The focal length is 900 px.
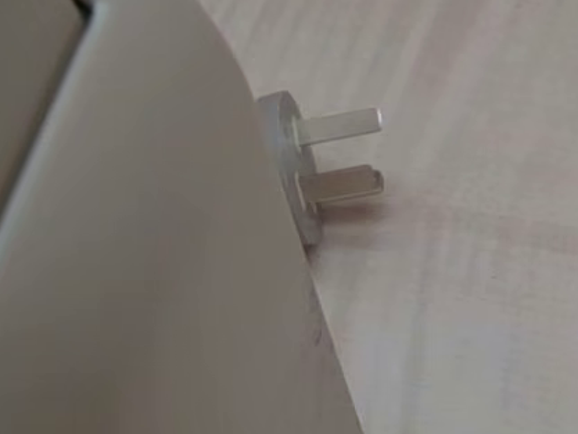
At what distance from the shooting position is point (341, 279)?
233 millimetres

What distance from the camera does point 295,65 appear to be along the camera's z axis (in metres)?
0.26

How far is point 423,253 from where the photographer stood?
23.3cm

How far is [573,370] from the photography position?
0.698 feet

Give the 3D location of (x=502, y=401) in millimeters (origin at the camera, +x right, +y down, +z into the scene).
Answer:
(53, 45, 212)

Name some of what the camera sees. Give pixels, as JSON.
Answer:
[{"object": "power plug", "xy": [289, 158]}]

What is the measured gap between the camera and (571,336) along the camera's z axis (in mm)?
217

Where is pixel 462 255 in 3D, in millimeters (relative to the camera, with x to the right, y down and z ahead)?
(46, 10, 231)

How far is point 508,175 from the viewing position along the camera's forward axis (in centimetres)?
23.9

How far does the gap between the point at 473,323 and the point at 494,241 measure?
24mm

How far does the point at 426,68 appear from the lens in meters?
0.26

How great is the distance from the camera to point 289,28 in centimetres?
27.1
